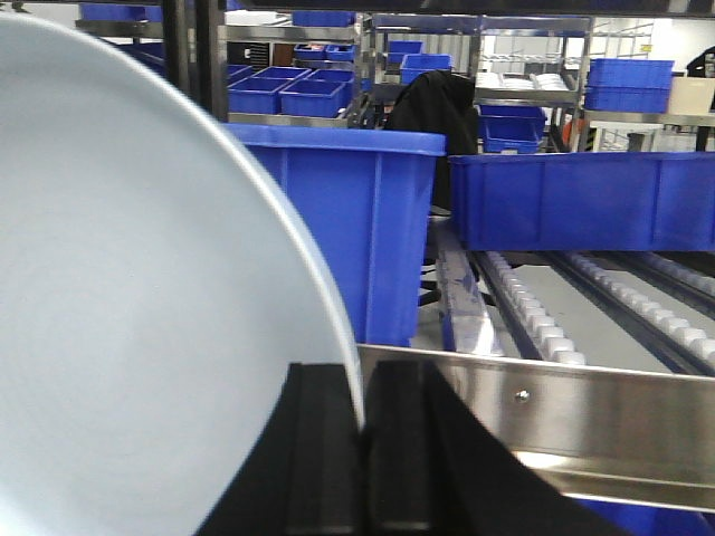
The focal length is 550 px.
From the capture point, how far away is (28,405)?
0.164m

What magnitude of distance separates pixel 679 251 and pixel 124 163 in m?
1.050

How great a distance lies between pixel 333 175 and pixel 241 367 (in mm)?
239

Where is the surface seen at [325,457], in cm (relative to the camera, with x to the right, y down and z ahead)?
(-0.5, 3.1, 8.4)

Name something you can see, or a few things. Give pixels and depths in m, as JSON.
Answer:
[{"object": "plate", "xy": [134, 302], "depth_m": 0.151}]

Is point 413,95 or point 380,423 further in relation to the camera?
point 413,95

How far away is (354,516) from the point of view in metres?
0.073

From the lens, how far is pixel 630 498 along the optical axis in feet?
1.245

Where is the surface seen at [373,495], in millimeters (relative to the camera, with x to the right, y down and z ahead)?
(2, 35, 80)

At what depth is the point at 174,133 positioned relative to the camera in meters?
0.130

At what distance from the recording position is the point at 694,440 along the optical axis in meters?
0.369

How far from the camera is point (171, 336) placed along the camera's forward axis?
0.150 meters

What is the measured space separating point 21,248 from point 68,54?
0.197 ft

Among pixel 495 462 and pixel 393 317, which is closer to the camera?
pixel 495 462

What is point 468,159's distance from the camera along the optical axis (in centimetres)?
94.6

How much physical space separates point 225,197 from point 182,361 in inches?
1.91

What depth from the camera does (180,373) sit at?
151 millimetres

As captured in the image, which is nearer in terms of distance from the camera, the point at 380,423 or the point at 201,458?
the point at 380,423
